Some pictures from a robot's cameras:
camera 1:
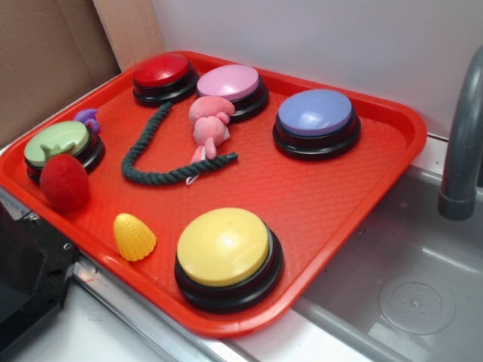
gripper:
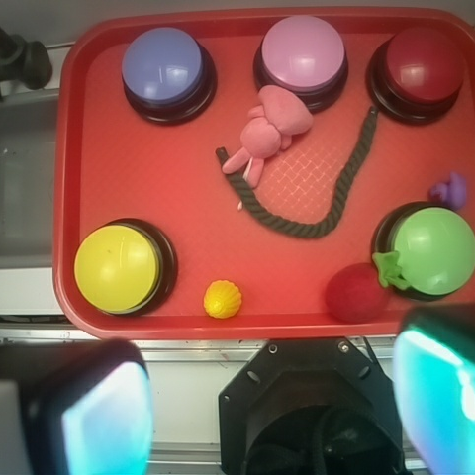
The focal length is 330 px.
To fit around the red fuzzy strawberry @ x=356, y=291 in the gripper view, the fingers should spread 5 centimetres.
